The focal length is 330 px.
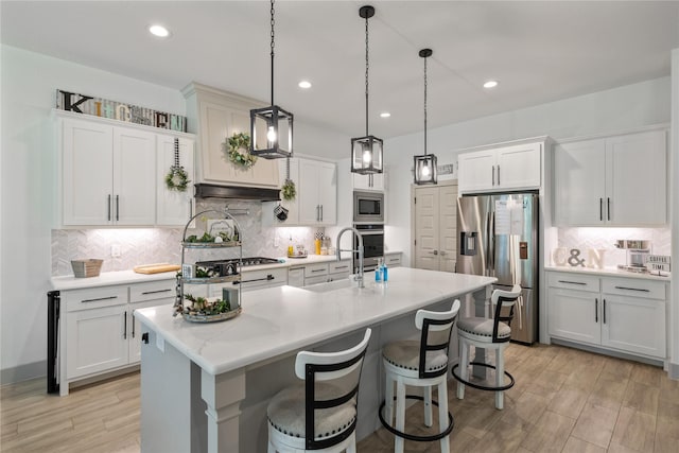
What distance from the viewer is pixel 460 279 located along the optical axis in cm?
297

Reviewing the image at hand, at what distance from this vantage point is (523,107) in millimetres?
4660

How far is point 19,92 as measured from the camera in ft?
10.2

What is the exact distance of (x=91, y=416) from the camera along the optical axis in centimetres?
256

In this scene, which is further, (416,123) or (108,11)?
(416,123)

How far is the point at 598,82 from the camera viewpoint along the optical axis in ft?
12.5

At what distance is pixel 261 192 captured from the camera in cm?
428

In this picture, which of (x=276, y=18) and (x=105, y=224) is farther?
(x=105, y=224)

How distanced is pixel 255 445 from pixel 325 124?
4.60 meters

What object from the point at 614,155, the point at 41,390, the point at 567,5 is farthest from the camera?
the point at 614,155

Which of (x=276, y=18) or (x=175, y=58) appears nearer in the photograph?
(x=276, y=18)

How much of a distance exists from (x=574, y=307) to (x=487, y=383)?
68.3 inches

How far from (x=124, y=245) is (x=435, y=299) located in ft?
10.8

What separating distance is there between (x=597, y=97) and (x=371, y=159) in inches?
139

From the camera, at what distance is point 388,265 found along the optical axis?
584 cm

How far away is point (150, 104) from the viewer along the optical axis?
12.4ft

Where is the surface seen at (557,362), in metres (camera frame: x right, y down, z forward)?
(2.32, 1.44, 3.55)

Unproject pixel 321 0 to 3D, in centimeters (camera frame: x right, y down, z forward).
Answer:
(-13, -162, 240)

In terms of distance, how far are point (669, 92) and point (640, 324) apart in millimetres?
2530

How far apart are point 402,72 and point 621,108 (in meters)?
2.71

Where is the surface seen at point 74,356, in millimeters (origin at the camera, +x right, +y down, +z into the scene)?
(-2298, 1133, 2900)

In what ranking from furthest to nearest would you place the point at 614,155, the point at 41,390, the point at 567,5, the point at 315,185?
the point at 315,185 > the point at 614,155 > the point at 41,390 > the point at 567,5

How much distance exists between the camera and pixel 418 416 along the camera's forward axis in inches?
98.7
